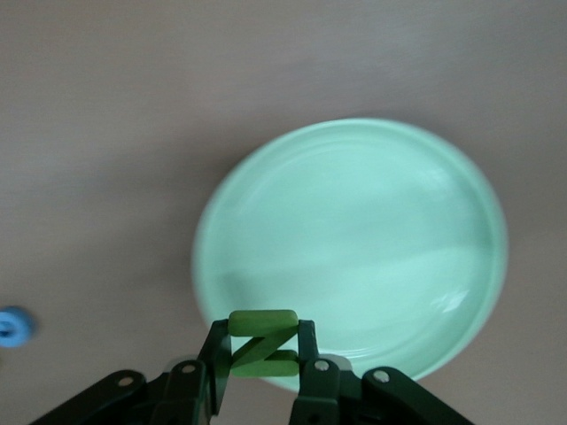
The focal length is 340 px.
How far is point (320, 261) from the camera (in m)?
0.245
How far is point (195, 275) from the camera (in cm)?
25.3
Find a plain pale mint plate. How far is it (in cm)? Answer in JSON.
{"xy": [354, 239], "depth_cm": 24.0}
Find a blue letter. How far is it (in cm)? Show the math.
Location: (13, 326)
Edges: (18, 306), (18, 346)
Span in the image = 346 - 306 = 40 px
Physical span: about 3.1 cm
Depth = focal length * physical span / span in the image = 340 * 3.1 / 40 = 26.4 cm
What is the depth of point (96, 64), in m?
0.213
